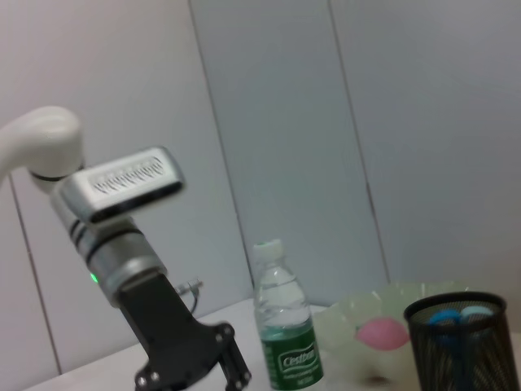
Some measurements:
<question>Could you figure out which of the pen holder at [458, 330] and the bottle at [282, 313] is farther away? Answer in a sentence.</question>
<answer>Given the pen holder at [458, 330] and the bottle at [282, 313], the farther one from the lens is the bottle.</answer>
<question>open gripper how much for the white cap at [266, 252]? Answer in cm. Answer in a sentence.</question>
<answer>Side to side, the width of the white cap at [266, 252] is about 2.1 cm.</answer>
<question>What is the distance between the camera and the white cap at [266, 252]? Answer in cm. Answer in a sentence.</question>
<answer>The camera sees the white cap at [266, 252] at a depth of 51.3 cm.</answer>
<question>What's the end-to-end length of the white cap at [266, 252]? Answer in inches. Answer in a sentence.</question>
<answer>The longest visible dimension of the white cap at [266, 252] is 1.3 in.</answer>
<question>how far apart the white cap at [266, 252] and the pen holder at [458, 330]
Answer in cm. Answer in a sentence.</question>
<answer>The distance of the white cap at [266, 252] from the pen holder at [458, 330] is about 20.2 cm.</answer>
